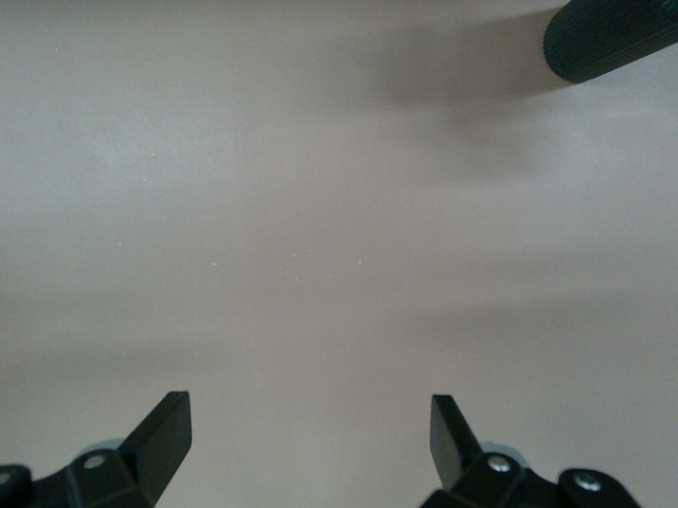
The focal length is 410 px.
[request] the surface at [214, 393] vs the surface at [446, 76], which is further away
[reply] the surface at [214, 393]
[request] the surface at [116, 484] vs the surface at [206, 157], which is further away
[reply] the surface at [206, 157]
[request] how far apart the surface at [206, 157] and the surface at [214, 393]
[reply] approximately 33.5cm
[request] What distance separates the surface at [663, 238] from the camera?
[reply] approximately 55.2cm
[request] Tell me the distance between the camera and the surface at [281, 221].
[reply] approximately 55.0cm
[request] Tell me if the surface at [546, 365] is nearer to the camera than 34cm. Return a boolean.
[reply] false
